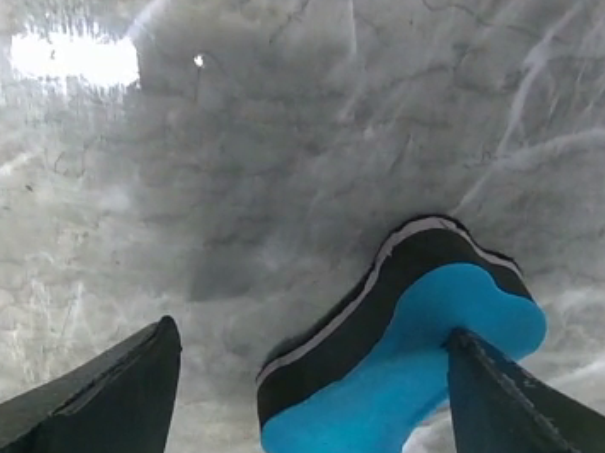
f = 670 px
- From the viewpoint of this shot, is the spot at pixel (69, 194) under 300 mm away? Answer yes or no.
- yes
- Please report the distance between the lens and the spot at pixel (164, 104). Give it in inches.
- 5.3 in
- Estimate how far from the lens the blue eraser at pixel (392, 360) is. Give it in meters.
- 0.147 m
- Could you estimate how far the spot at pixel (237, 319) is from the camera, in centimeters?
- 16.6 cm
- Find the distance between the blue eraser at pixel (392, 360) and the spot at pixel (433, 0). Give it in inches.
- 3.0 in
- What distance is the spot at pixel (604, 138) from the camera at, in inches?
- 5.4 in
